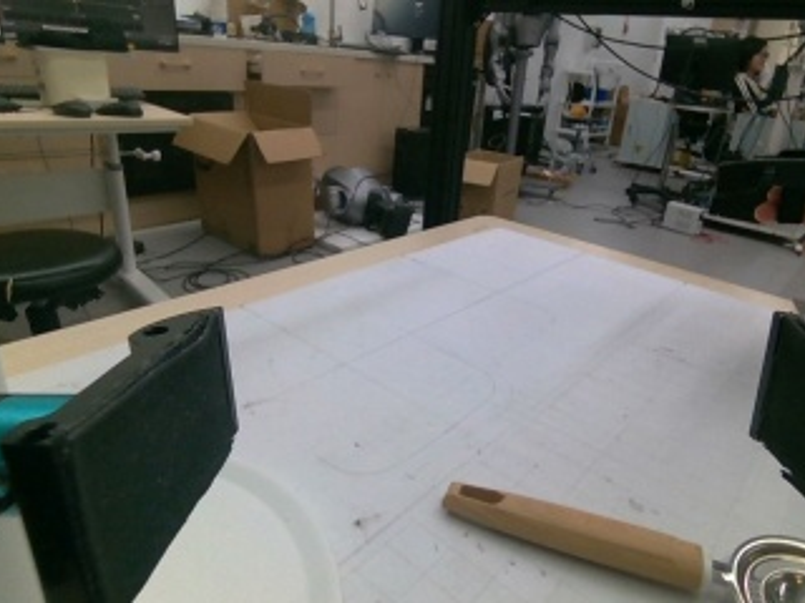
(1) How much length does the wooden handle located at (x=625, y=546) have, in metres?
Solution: I'd say 0.120 metres.
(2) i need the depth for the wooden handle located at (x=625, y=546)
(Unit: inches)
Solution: Somewhere near 9.7 inches.
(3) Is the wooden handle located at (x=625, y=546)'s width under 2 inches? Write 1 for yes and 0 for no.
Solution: 1
